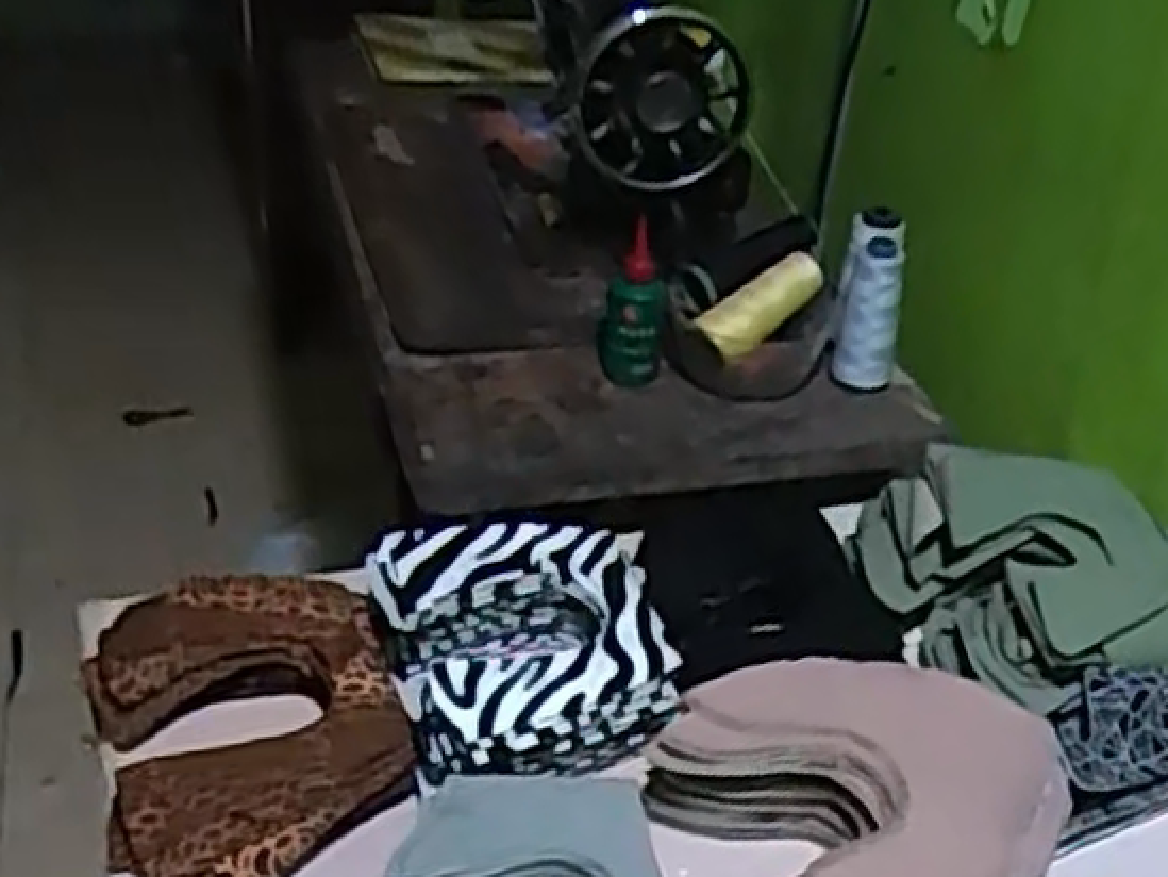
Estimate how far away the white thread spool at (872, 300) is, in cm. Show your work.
Edge pixels: (878, 207), (860, 392)
Real size: about 13.9 cm
Size in the image = sqrt((878 - 860)^2 + (392 - 207)^2) = 186 px
Focal length: about 1440 px
Distance from the camera = focal length * real size / size in the image = 1440 * 13.9 / 186 = 107.6 cm
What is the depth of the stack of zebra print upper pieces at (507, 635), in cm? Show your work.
Edge pixels: (385, 655), (680, 655)
Real size: about 15.5 cm
Size in the image = 680 - 385 = 295 px
Distance from the camera = focal length * real size / size in the image = 1440 * 15.5 / 295 = 75.7 cm
